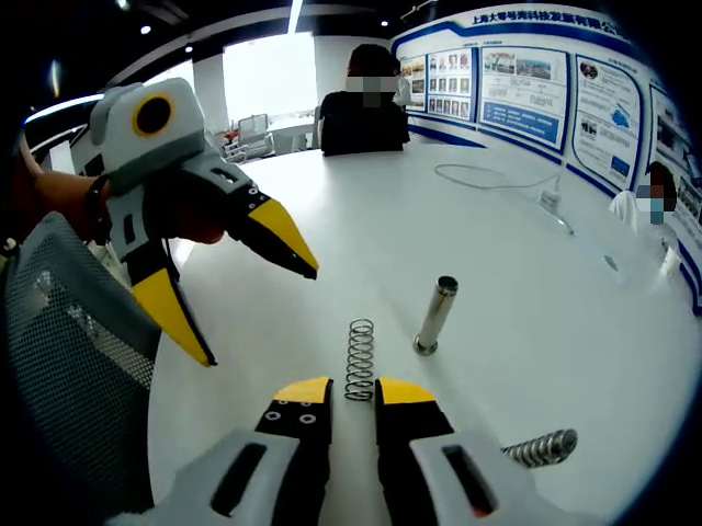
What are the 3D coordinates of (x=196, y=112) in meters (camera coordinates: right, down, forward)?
(-0.099, -0.100, 0.093)

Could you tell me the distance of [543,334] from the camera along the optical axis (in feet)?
0.44

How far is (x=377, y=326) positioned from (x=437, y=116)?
3699 mm

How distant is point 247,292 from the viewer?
185mm

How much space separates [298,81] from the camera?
10.046 feet

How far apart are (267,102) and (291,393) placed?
464.9cm

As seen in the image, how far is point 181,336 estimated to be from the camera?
0.227 ft

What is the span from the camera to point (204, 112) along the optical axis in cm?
285.0

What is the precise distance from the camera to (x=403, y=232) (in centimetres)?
24.7

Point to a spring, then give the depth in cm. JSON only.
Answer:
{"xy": [360, 357], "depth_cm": 13.9}

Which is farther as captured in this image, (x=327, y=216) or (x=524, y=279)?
(x=327, y=216)

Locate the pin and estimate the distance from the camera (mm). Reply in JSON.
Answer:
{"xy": [432, 316], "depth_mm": 116}

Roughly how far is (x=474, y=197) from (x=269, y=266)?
12.71 inches

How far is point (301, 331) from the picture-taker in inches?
6.10

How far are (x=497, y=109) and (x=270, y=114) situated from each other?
367.3cm

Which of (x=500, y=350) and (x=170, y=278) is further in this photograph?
(x=500, y=350)

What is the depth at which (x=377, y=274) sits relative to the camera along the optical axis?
19.8 centimetres

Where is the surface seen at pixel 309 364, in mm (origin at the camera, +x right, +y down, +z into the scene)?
(-28, 59, 136)

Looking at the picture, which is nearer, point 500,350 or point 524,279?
point 500,350
